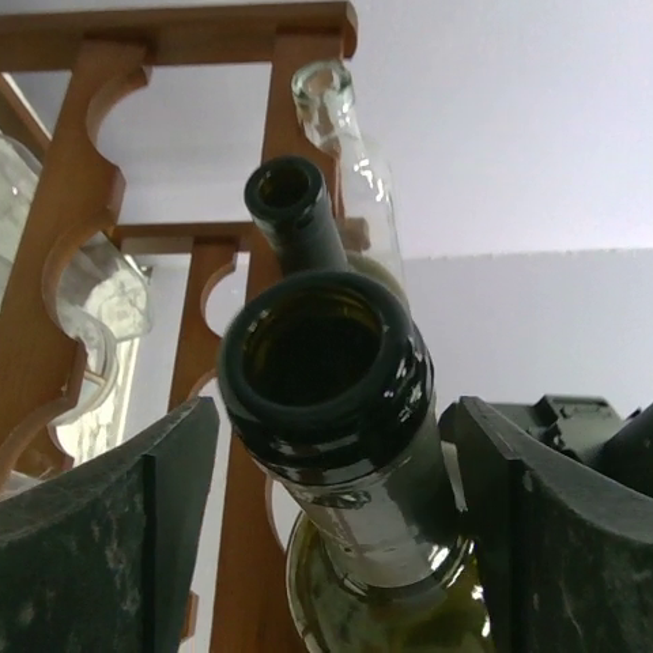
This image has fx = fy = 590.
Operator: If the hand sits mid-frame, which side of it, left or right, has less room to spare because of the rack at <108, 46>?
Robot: left
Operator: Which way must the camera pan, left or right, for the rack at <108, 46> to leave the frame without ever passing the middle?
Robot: right
